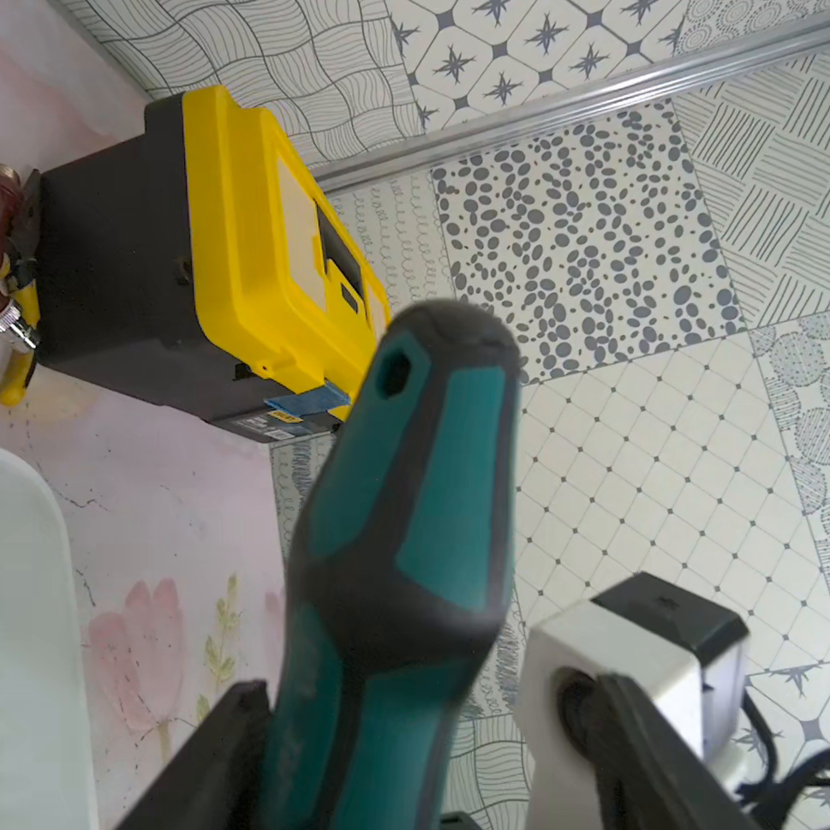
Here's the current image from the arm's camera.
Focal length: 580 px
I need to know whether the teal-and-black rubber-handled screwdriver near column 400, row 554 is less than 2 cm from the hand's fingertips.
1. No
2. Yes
1
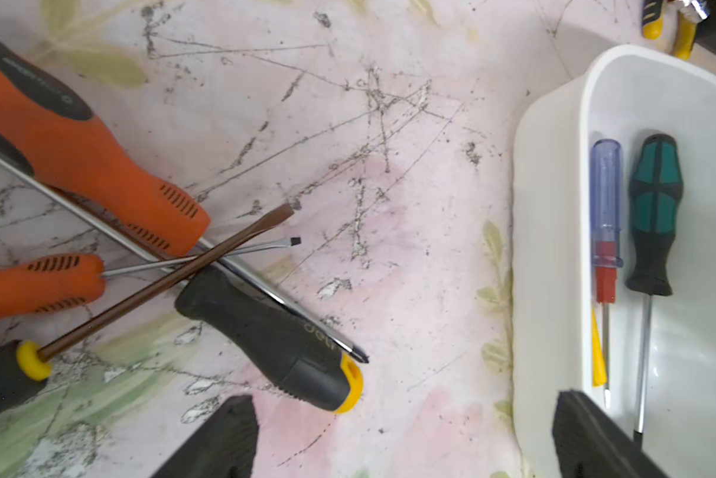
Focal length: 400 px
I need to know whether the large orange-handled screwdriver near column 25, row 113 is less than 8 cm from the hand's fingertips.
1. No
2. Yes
1
